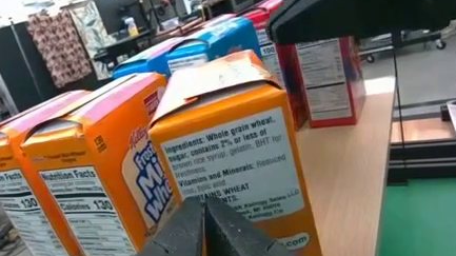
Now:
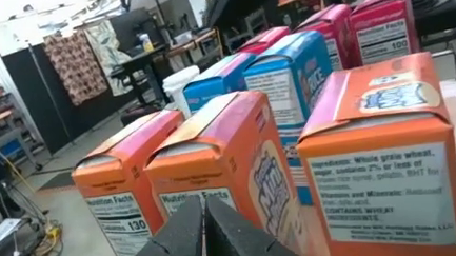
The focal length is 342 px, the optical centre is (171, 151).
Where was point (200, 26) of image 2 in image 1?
[189, 13]
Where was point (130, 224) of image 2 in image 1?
[22, 202]
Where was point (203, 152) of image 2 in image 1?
[69, 130]
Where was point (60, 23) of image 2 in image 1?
[46, 2]
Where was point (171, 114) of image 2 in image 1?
[81, 94]
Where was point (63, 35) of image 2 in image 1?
[49, 14]
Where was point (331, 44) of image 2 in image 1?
[263, 34]
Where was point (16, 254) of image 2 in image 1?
out of view
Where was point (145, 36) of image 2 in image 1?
[131, 20]
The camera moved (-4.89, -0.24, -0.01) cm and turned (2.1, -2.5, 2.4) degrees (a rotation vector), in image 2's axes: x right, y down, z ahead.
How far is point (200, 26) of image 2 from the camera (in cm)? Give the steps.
Same point in image 1: (189, 13)
Lens distortion: small
Corrected for the turn = (189, 13) rotated by (-2.1, 2.5, -2.4) degrees = (198, 26)
Parallax in x = 198 − 200 = -2 px, too small to triangulate
Estimated depth ≈ 497.8 cm
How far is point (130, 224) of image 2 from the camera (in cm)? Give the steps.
Same point in image 1: (22, 202)
Lens distortion: small
Corrected for the turn = (22, 202) rotated by (-2.1, 2.5, -2.4) degrees = (41, 220)
Parallax in x = 41 − 130 = -89 px
Pixels from centre = 41 − 171 = -130 px
Depth = (focal length × move right − pixels from centre × move ahead) ÷ parallax = (342 × (-4.89) − (-130) × (-0.01)) ÷ (-89) = (-1672.38 − 1.3) ÷ (-89) = -1673.68 ÷ (-89) = 18.8 cm
